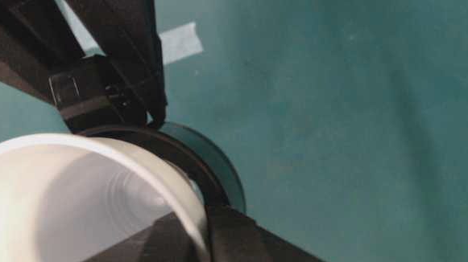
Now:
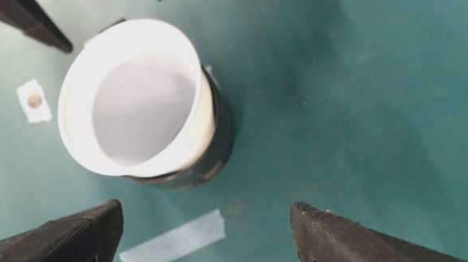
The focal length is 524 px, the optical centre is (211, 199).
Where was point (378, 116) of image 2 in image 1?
[353, 106]
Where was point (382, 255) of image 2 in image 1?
on the gripper
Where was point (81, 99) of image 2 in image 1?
hidden
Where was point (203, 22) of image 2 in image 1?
out of view
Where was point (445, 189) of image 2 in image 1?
[403, 185]
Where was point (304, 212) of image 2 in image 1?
on the gripper
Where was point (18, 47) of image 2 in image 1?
out of view
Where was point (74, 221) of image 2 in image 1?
on the gripper
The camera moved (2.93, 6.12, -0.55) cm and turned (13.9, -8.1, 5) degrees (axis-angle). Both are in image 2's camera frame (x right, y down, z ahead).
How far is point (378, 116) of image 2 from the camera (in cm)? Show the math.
In image 1: (353, 106)
Lens distortion: small
Corrected for the turn = (353, 106) rotated by (-13.9, 8.1, -5) degrees = (430, 217)
Shift in y = 217 − 116 = 101 px
Pixels from centre = 217 − 199 = 18 px
Depth = (focal length × move down − pixels from centre × move ahead) ÷ shift = (524 × 6.12 − 18 × (-0.55)) ÷ 101 = (3206.88 − (-9.9)) ÷ 101 = 3216.78 ÷ 101 = 31.8 cm
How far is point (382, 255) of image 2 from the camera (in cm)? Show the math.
In image 1: it moves with the camera, so can't triangulate
Depth by eye ≈ 10.3 cm
